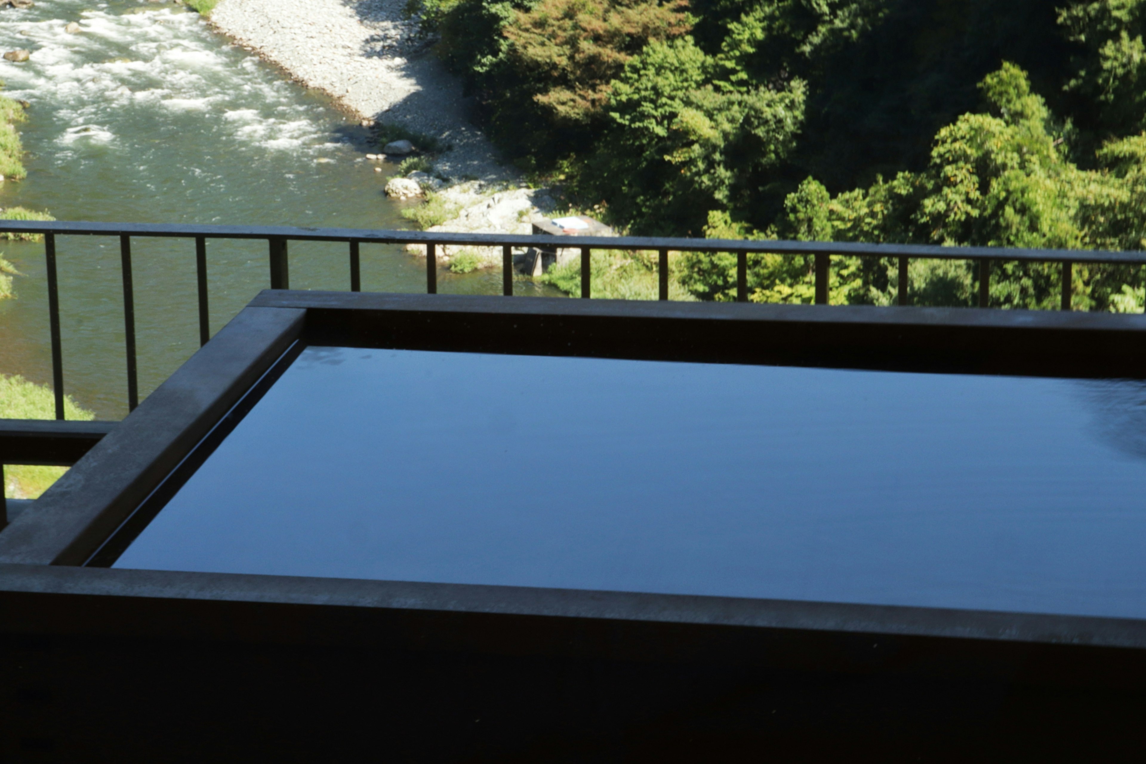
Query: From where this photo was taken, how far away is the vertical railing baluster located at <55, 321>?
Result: Around 308 cm
